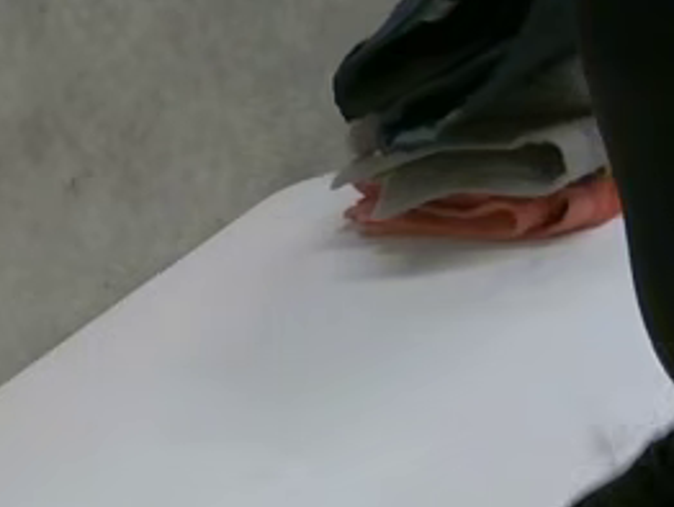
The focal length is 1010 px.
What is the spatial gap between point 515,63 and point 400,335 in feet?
0.540

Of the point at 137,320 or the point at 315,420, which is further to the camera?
the point at 137,320

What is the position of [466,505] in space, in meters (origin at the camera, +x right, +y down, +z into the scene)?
(0.050, 0.100, 0.407)

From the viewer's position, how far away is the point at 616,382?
0.458 metres

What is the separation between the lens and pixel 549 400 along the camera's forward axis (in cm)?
46.2

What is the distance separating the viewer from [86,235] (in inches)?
32.89

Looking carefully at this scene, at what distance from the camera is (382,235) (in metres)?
0.748

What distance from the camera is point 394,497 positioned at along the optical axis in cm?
42.8

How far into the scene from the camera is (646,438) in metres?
0.412

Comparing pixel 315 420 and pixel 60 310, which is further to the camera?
pixel 60 310

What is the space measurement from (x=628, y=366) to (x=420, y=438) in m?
0.095

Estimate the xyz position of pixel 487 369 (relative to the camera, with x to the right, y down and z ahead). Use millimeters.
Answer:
(71, 57, 506)

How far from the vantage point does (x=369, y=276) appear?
684 millimetres

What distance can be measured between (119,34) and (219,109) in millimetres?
129

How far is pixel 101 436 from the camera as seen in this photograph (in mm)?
592

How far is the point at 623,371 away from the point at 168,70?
1.888 feet

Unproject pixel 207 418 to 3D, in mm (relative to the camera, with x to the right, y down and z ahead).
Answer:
(-73, 93, 562)

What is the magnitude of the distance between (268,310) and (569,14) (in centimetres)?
26.2

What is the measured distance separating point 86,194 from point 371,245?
259mm

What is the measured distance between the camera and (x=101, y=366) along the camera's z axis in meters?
0.711
